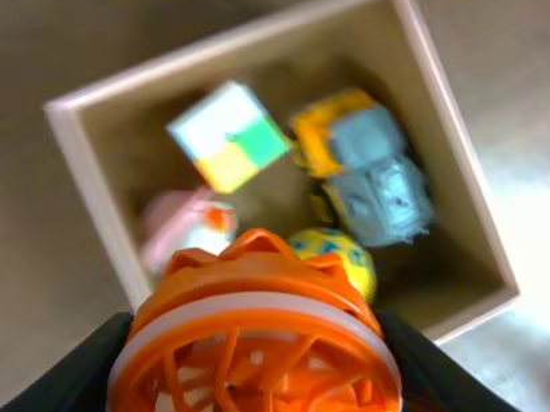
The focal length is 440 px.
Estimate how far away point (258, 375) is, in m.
0.07
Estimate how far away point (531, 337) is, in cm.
35.3
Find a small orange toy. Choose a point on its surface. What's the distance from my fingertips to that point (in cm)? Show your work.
Where the fingertips would meet: at (254, 334), depth: about 9.5 cm
Small orange toy: at (255, 346), depth: about 7.5 cm
Ahead = object depth - fingertip depth = 7.5 - 9.5 = -2.0 cm
Right of the fingertips: about 0.0 cm
Down from the fingertips: about -0.5 cm
Distance = sqrt(ahead^2 + right^2 + down^2) = sqrt((-2.0)^2 + 0.0^2 + (-0.5)^2) = 2.1 cm
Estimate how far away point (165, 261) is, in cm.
25.3
